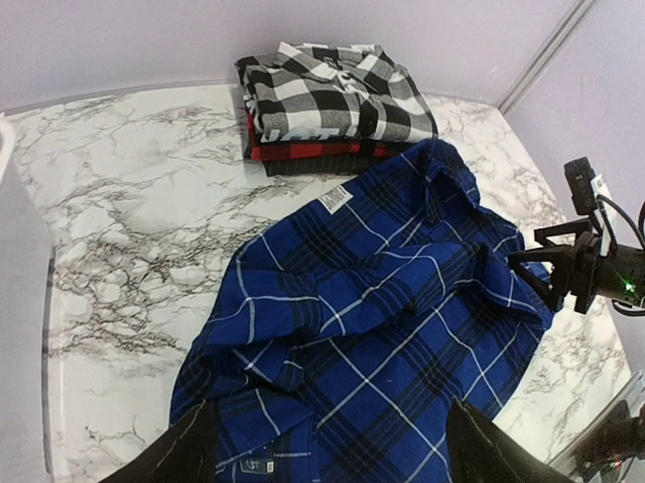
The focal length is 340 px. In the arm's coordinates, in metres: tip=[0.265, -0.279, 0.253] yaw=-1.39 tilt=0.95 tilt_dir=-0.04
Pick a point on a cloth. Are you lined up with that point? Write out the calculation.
Cloth: pixel (309, 91)
Going straight down, the gripper lands at: (265, 417)
Offset right in the image ~ 0.019 m
Offset up in the image ~ 0.352 m
Image right, in the arm's axes = (cos(yaw), sin(yaw)) = (cos(-1.39), sin(-1.39)) = (0.180, -0.984)
Image up, in the arm's axes = (-sin(yaw), cos(yaw)) = (0.984, 0.180)
Move = offset right * image right + offset up * image up = 0.019 * (0.180, -0.984) + 0.352 * (0.984, 0.180) = (0.350, 0.045) m
Target = tip + move = (0.265, -0.279) + (0.350, 0.045) = (0.615, -0.234) m
Length of the move = sqrt(0.350**2 + 0.045**2) = 0.353 m
Lined up (within 0.02 m)? 0.353 >= 0.02, so no
